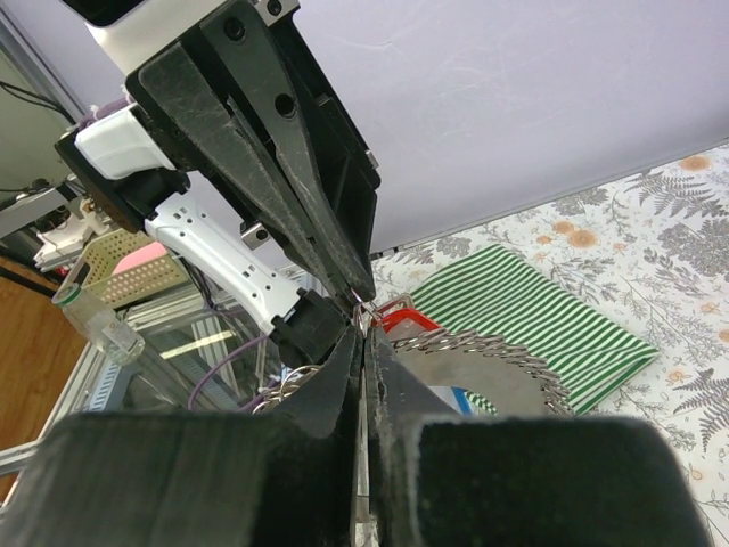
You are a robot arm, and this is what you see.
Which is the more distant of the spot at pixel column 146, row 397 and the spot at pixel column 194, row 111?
the spot at pixel column 146, row 397

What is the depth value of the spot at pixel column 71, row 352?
208.0 cm

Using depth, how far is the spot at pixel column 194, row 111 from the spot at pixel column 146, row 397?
70.5 cm

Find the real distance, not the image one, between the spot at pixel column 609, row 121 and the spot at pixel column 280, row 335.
65.0 cm

